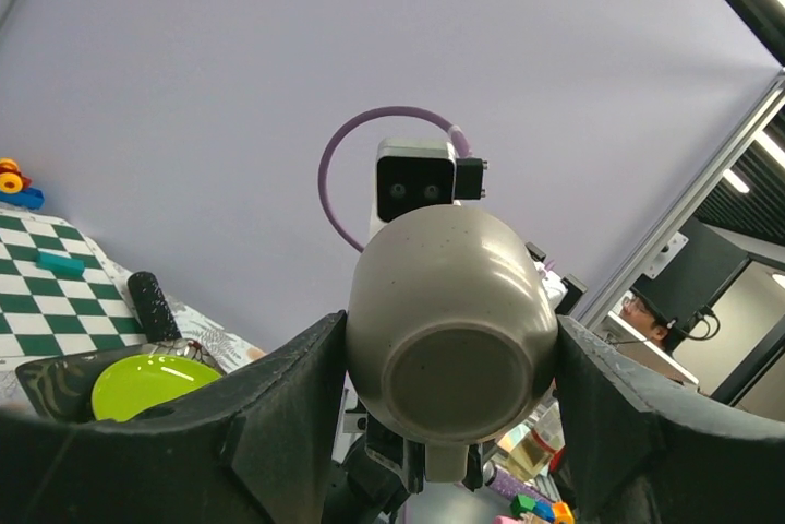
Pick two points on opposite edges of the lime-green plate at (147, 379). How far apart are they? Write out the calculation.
True size ≈ 11.5 cm
Edge pixels: (92, 404), (190, 360)
Size in pixels = √((190 - 92)² + (404 - 360)²) = 107 px
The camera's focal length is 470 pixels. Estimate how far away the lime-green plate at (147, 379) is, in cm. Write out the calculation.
Distance = focal length · true size / size in pixels = 470 · 11.5 / 107 = 50.5 cm
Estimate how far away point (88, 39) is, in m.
0.689
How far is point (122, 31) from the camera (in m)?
0.691
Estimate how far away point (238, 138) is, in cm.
74.8
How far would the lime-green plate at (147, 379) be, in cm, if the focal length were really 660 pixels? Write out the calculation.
Distance = focal length · true size / size in pixels = 660 · 11.5 / 107 = 70.9 cm
